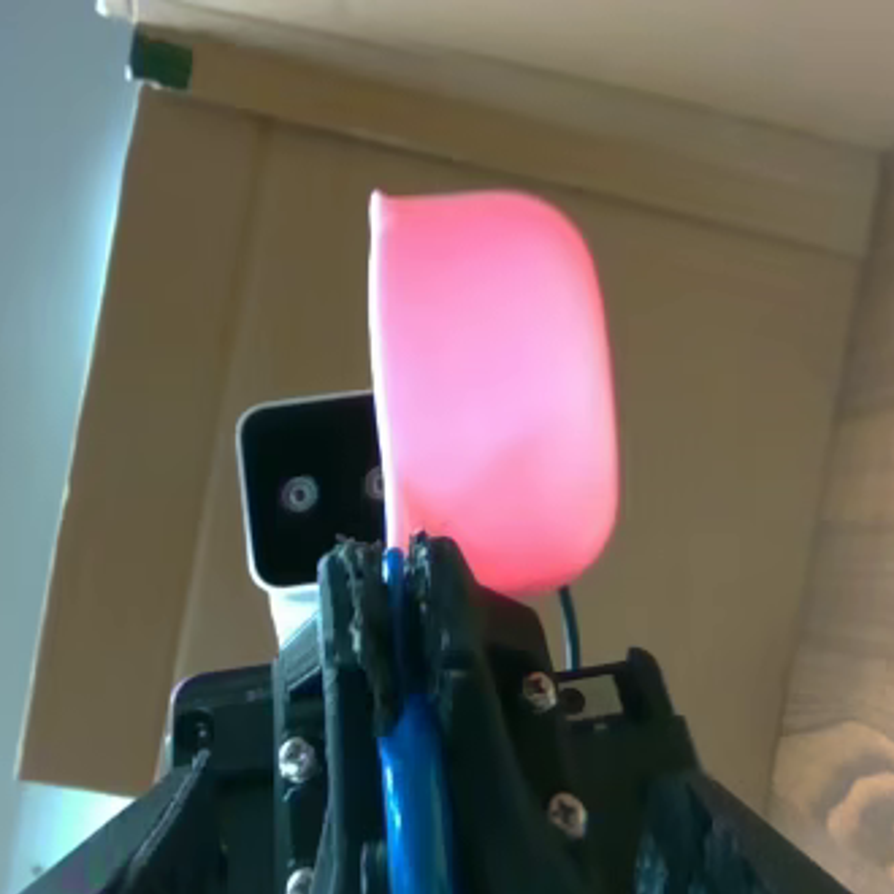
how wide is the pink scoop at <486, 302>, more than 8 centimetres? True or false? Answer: false
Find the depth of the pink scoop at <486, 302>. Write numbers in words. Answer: thirteen centimetres
